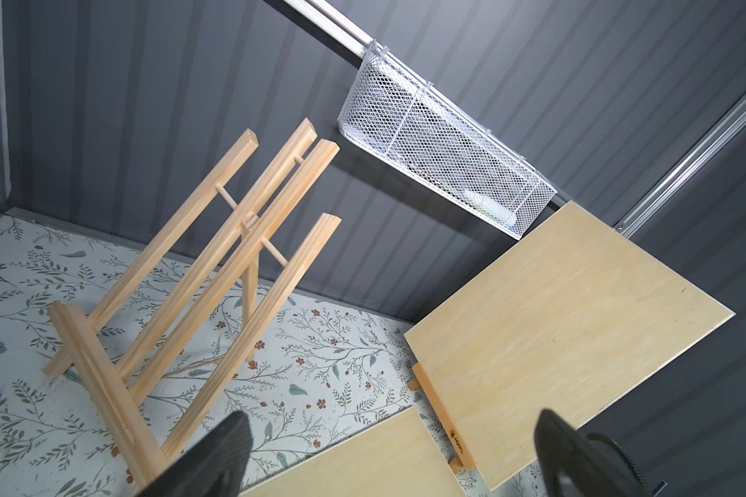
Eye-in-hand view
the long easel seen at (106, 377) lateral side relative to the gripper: left
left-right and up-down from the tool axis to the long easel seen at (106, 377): 28 centimetres to the left, 14 centimetres down
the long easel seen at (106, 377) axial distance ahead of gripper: 14 centimetres
